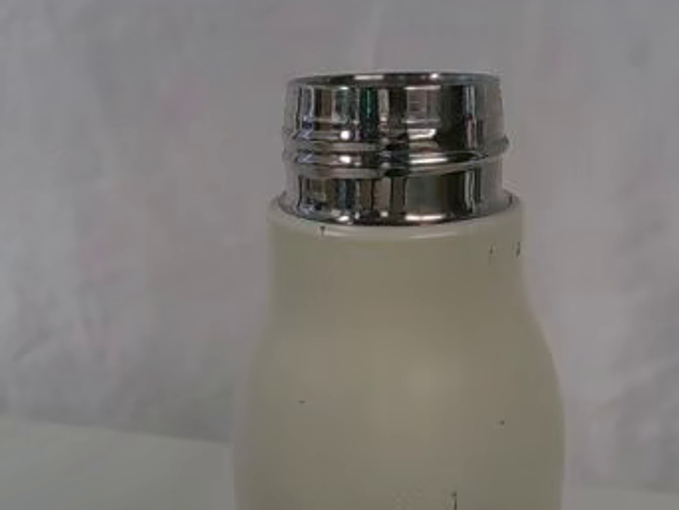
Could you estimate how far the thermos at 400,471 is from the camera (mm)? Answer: 132mm
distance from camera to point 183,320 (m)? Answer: 0.572m
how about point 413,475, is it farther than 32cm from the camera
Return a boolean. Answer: false
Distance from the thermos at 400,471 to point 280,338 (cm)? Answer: 3.2cm
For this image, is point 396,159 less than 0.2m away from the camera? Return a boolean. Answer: true
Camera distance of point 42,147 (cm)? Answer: 56.9cm
